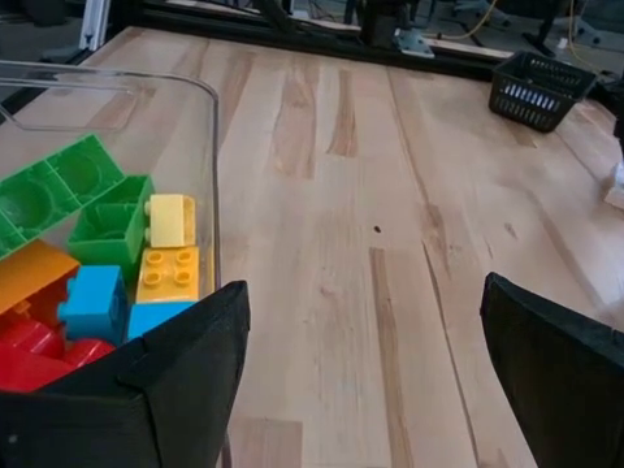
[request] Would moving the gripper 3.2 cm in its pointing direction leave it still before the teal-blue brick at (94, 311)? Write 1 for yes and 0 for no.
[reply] 1
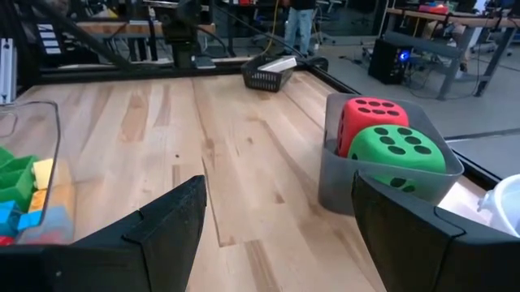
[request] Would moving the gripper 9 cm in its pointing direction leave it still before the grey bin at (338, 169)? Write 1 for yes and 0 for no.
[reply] 1
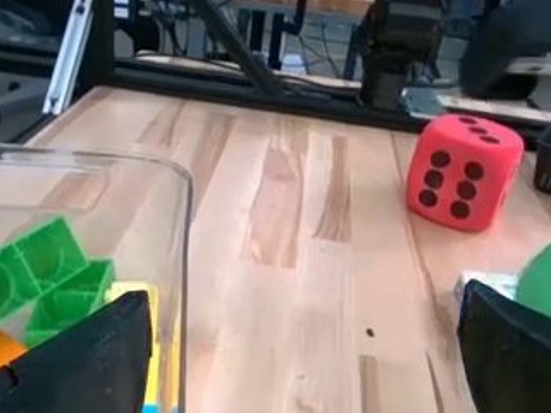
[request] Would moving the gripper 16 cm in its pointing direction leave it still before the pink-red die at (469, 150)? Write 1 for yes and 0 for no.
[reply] 1
